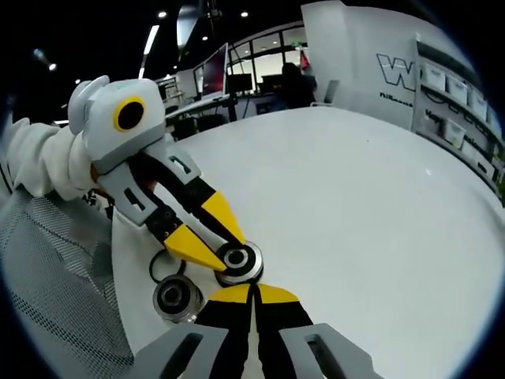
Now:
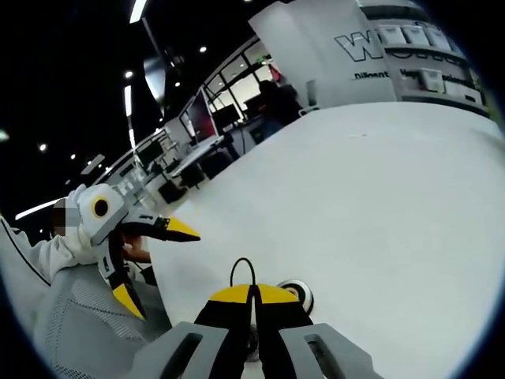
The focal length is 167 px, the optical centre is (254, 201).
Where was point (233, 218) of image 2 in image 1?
[210, 170]
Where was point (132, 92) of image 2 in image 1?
[158, 33]
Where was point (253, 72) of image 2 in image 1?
[283, 52]
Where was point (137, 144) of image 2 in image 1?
hidden
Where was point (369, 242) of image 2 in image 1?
[344, 236]
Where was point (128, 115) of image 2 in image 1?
[145, 53]
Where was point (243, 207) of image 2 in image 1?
[223, 163]
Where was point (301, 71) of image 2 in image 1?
[330, 69]
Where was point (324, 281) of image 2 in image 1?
[284, 259]
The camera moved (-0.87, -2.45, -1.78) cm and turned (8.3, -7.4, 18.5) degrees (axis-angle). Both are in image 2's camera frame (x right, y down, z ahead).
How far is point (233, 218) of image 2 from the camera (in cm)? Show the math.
Match in image 1: (210, 170)
Lens distortion: small
Corrected for the turn = (210, 170) rotated by (-8.3, 7.4, -18.5) degrees = (229, 206)
Disparity in y = 206 - 218 = -12 px
Pixels from centre = 206 - 201 = 5 px
Depth = (focal length * move down - pixels from centre * move ahead) / disparity = (167 * (-2.45) - 5 * (-1.78)) / (-12) = (-409.15 - (-8.9)) / (-12) = -400.25 / (-12) = 33.4 cm
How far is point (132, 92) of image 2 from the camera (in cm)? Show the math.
Match in image 1: (158, 33)
Lens distortion: too large to triangulate
Depth by eye ~ 210.5 cm
